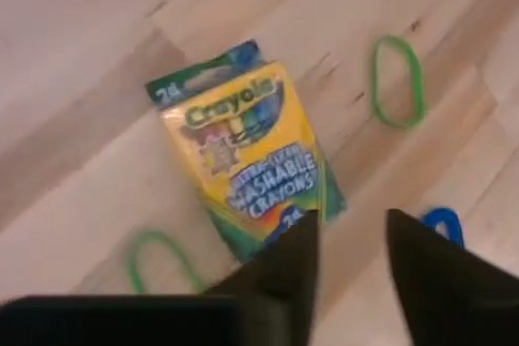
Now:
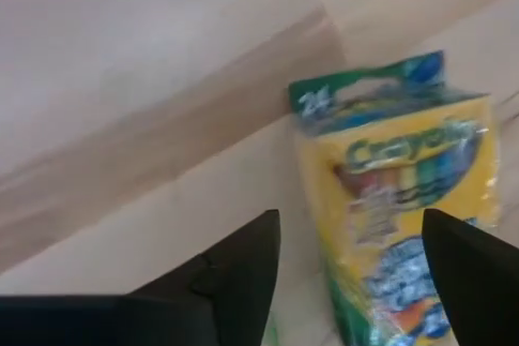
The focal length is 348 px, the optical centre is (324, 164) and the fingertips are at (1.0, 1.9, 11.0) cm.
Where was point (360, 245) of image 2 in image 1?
[214, 176]
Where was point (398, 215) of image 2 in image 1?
[236, 151]
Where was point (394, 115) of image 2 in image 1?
[212, 86]
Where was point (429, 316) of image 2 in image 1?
[285, 217]
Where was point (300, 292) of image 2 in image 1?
[191, 221]
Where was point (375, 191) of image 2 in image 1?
[214, 138]
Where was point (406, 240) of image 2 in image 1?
[247, 167]
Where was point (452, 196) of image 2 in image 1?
[274, 131]
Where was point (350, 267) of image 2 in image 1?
[213, 193]
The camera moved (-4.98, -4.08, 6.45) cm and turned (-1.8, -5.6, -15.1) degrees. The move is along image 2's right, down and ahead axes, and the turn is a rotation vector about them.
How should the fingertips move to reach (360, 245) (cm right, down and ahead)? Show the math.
Same point in image 1: (214, 176)
Lens distortion: small
Corrected for the turn = (214, 176) rotated by (1.8, 5.6, 15.1) degrees = (252, 141)
Shift in x = 252 − 360 = -108 px
Pixels from centre = 252 − 324 = -72 px
Depth = (focal length × move right − pixels from centre × move ahead) / shift = (348 × (-4.98) − (-72) × 6.45) / (-108) = (-1733.04 − (-464.4)) / (-108) = -1268.64 / (-108) = 11.7 cm
Right of the camera = (x − centre x) × depth / focal length = (360 − 324) × 11.7 / 348 = 1.2 cm
Down from the camera = (y − centre y) × depth / focal length = (245 − 164) × 11.7 / 348 = 2.7 cm
From the fingertips = (right, down, depth) − fingertips = (1.2, 2.7, 11.7) − (1.0, 1.9, 11.0) = (0.2, 0.8, 0.7) cm
Between the fingers? maybe
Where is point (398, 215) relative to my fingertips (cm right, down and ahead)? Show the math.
Same point in image 1: (236, 151)
Lens distortion: small
Corrected for the turn = (236, 151) rotated by (1.8, 5.6, 15.1) degrees = (279, 123)
Shift in x = 279 − 398 = -119 px
Pixels from centre = 279 − 324 = -45 px
Depth = (focal length × move right − pixels from centre × move ahead) / shift = (348 × (-4.98) − (-45) × 6.45) / (-119) = (-1733.04 − (-290.25)) / (-119) = -1442.79 / (-119) = 12.1 cm
Right of the camera = (x − centre x) × depth / focal length = (398 − 324) × 12.1 / 348 = 2.6 cm
Down from the camera = (y − centre y) × depth / focal length = (215 − 164) × 12.1 / 348 = 1.8 cm
From the fingertips = (right, down, depth) − fingertips = (2.6, 1.8, 12.1) − (1.0, 1.9, 11.0) = (1.6, -0.1, 1.1) cm
Between the fingers? maybe
